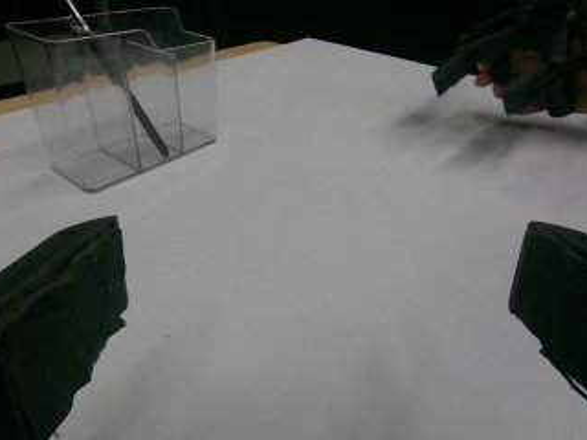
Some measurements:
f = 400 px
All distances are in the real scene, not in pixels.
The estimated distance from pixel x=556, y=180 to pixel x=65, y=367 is 15.6 inches.
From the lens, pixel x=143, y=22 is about 12.2 inches away.
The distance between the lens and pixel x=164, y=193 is 11.4 inches.
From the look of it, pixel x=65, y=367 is 2.6 inches from the camera.
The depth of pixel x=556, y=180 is 13.9 inches.
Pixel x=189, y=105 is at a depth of 12.5 inches.
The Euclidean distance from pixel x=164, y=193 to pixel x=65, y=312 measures 9.2 inches.
